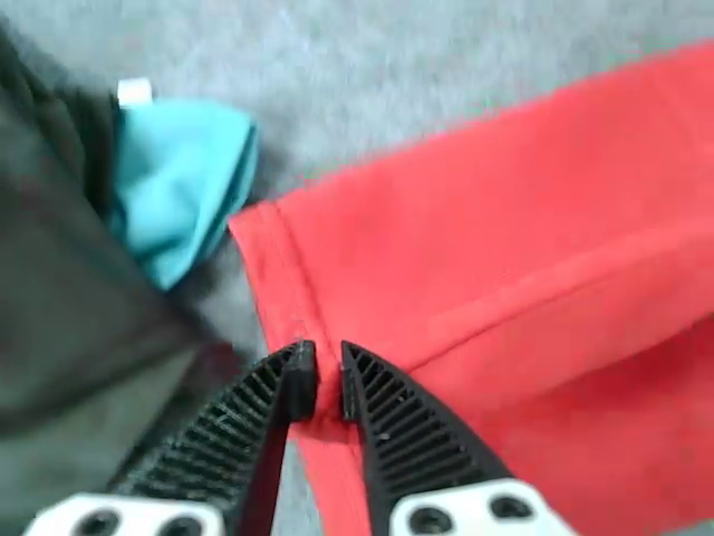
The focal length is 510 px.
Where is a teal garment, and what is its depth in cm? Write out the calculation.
Position in the image: (180, 184)
Opposite edges: (178, 281), (189, 100)
Size in the image = √((189 - 178)² + (281 - 100)²) = 181 px
True size ≈ 7.1 cm
Distance from the camera = focal length × true size / size in the image = 510 × 7.1 / 181 = 20.0 cm
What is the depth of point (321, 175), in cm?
20.1
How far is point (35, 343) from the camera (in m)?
0.141
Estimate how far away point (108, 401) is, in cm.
14.7
